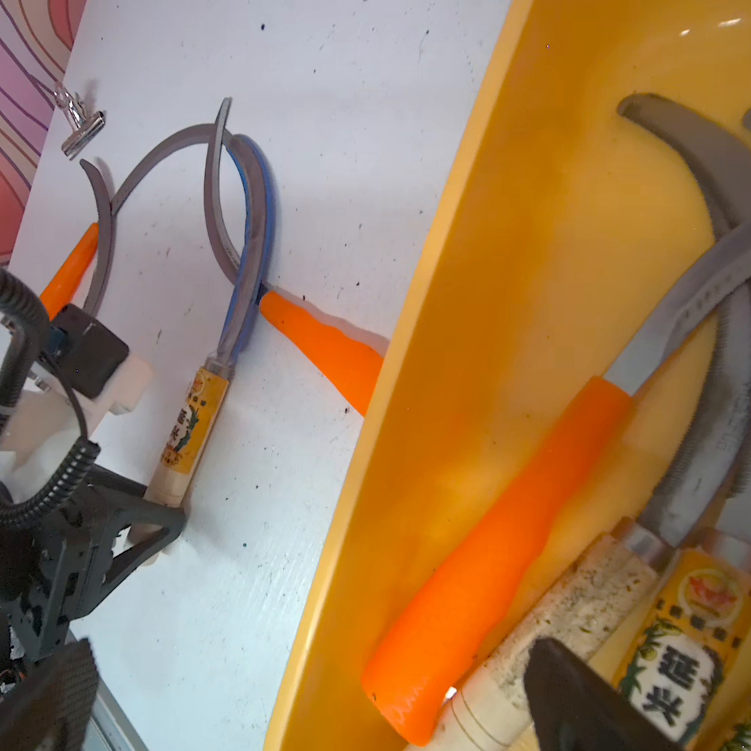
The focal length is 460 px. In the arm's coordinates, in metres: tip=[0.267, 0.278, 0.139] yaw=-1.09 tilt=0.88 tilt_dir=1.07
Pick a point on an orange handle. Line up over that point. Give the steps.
Orange handle: at (495, 564)
Going straight down, the gripper lands at: (459, 602)
Error right in the picture ≈ 0.014 m
Error up in the picture ≈ 0.013 m
Picture right, in the arm's axes = (cos(yaw), sin(yaw)) = (cos(-1.09), sin(-1.09)) = (0.462, -0.887)
Picture up, in the arm's axes = (-sin(yaw), cos(yaw)) = (0.887, 0.462)
Move = error right × picture right + error up × picture up = 0.014 × (0.462, -0.887) + 0.013 × (0.887, 0.462) = (0.018, -0.006) m
Goal = tip + move = (0.267, 0.278) + (0.018, -0.006) = (0.285, 0.272) m
Distance to move = √(0.018² + (-0.006)²) = 0.019 m
Lined up already (within 0.02 m)? 0.019 < 0.02, so yes
